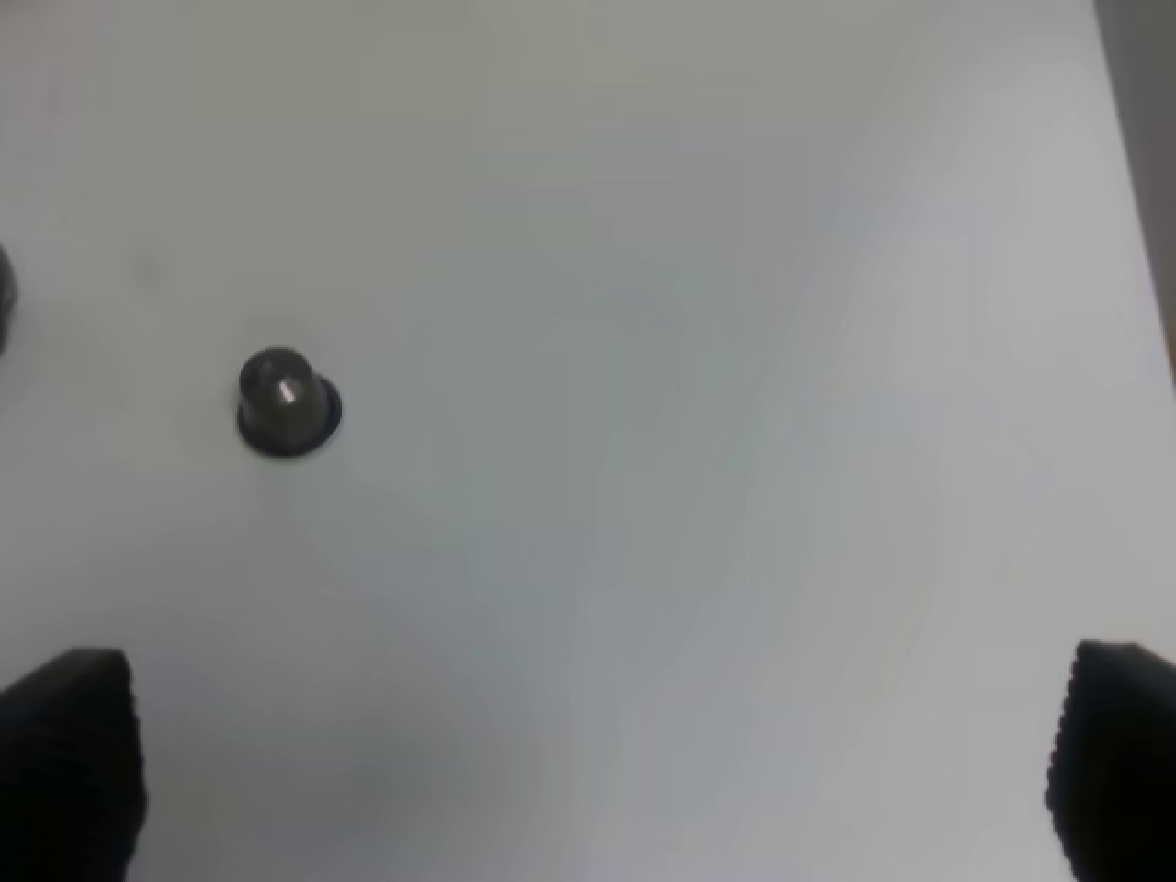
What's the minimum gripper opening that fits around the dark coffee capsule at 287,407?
38 mm
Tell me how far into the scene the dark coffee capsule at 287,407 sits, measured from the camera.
374 mm
